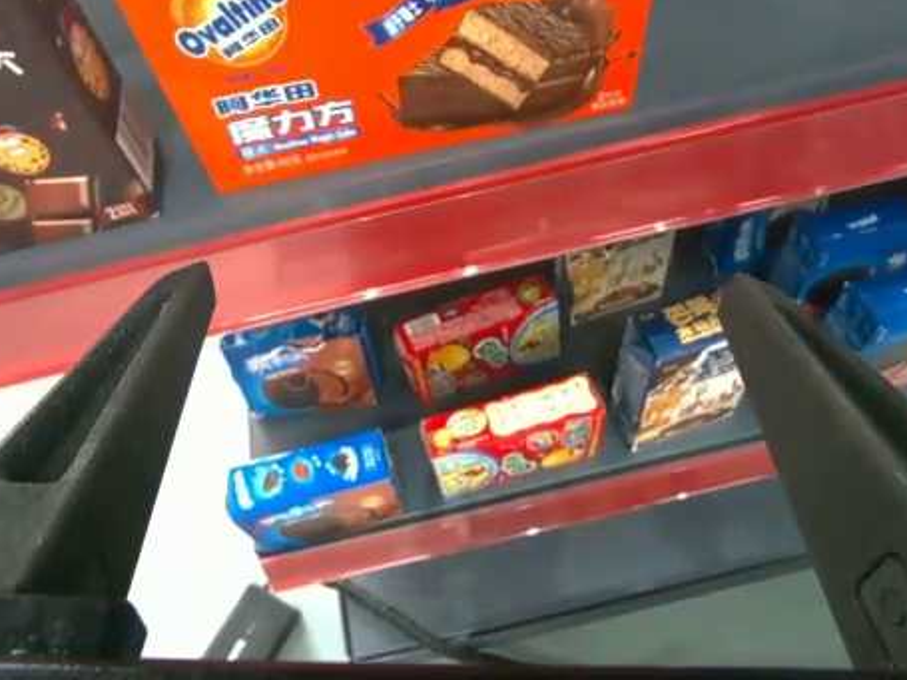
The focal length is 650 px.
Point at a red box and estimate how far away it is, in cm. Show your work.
Pixel: (527, 431)
Opposite edges: (431, 460), (605, 409)
Span in the image = sqrt((605 - 431)^2 + (460 - 409)^2) = 181 px
Real span ≈ 15.3 cm
Depth = focal length * real span / span in the image = 650 * 15.3 / 181 = 54.9 cm
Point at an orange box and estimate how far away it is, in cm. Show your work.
Pixel: (337, 64)
Opposite edges: (158, 76), (636, 76)
Span in the image = 636 - 158 = 478 px
Real span ≈ 17.5 cm
Depth = focal length * real span / span in the image = 650 * 17.5 / 478 = 23.8 cm
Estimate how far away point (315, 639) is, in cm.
100.0
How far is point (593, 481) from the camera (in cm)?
59.0
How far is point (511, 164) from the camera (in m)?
0.255
